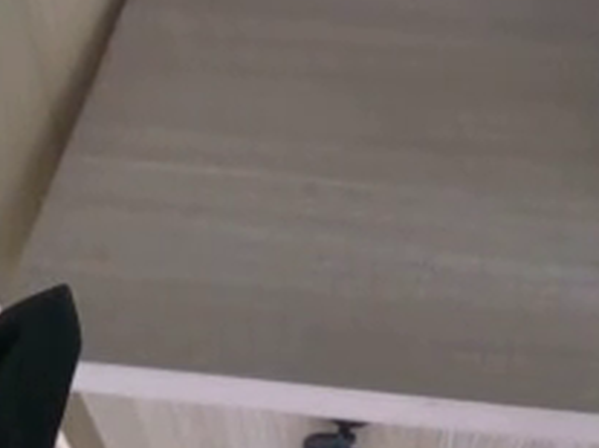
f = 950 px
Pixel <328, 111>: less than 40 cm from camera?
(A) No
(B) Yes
A
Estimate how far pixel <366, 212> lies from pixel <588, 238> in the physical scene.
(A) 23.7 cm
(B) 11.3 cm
B
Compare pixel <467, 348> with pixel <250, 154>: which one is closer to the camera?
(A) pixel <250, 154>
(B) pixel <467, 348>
B
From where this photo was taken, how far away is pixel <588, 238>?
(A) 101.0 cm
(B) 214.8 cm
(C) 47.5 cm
C
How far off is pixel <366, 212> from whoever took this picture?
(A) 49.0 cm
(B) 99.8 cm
A
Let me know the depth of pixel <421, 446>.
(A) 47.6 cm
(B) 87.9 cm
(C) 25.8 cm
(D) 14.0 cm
A
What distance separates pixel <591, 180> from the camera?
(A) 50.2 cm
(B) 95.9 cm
A
